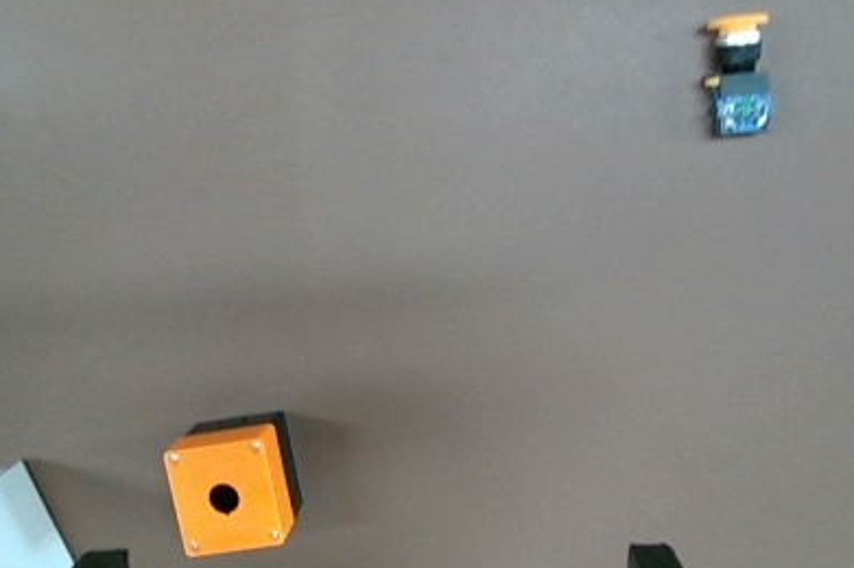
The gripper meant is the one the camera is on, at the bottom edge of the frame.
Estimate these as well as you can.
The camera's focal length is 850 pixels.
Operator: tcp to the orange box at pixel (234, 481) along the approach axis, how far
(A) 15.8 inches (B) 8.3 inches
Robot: A
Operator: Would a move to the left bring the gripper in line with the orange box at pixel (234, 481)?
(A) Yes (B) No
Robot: A
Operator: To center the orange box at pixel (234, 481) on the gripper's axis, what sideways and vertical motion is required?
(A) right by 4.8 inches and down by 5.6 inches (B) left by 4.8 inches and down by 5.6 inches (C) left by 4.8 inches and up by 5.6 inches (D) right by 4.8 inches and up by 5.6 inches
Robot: B
